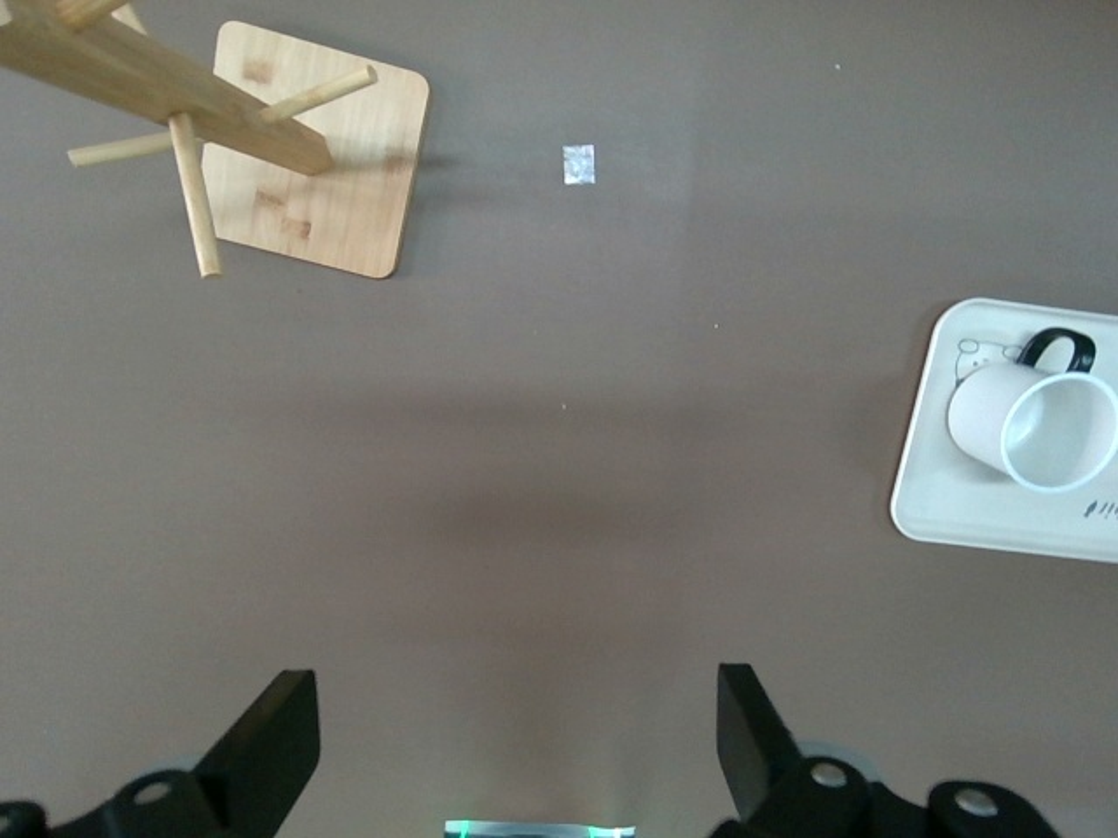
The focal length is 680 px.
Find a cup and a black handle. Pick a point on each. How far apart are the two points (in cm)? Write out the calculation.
Cup: pixel (1038, 426), depth ≈ 58.7 cm
Black handle: pixel (1080, 362), depth ≈ 51.7 cm
Gap across the image ≈ 5.3 cm
Depth gap = 58.7 - 51.7 = 7.0 cm
Straight-line distance = √(gap across the image² + depth gap²) = √(5.3² + 7.0²) = 8.8 cm
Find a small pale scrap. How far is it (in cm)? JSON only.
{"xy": [577, 156], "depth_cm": 53.6}
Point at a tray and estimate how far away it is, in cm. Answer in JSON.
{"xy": [952, 498], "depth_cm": 61.1}
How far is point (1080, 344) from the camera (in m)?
0.521
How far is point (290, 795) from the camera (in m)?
0.137
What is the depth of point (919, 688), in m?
0.659
